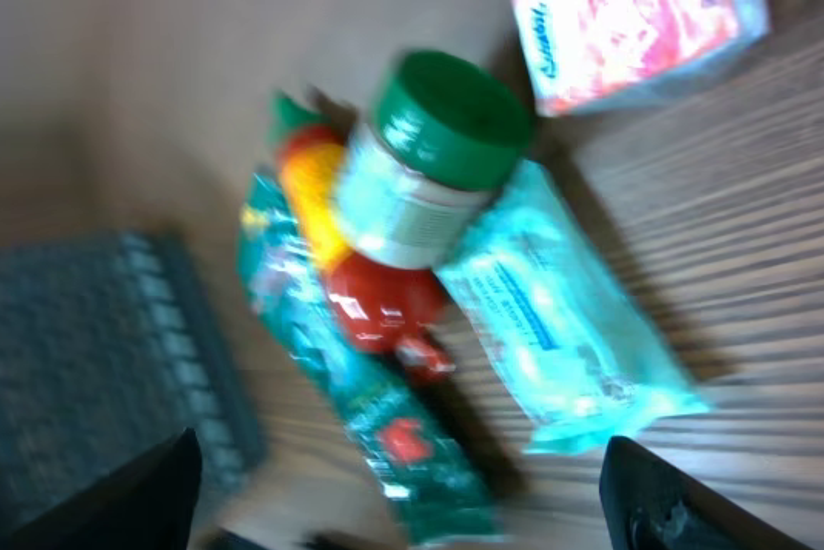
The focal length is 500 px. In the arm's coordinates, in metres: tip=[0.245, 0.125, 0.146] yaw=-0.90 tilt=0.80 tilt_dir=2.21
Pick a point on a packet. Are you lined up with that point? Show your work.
Packet: pixel (584, 362)
Spot straight below the gripper: (689, 254)
Gap right in the image ≈ -0.020 m
Gap up in the image ≈ -0.044 m
Image right, in the arm's axes = (cos(yaw), sin(yaw)) = (cos(-0.90), sin(-0.90)) = (0.622, -0.783)
Image up, in the arm's axes = (-sin(yaw), cos(yaw)) = (0.783, 0.622)
Move = gap right × image right + gap up × image up = -0.020 × (0.622, -0.783) + (-0.044) × (0.783, 0.622) = (-0.047, -0.012) m
New position = tip + move = (0.245, 0.125) + (-0.047, -0.012) = (0.198, 0.113) m
Length of the move = √((-0.047)² + (-0.012)²) = 0.049 m
Lined up (within 0.02 m)? 0.049 ≥ 0.02, so no
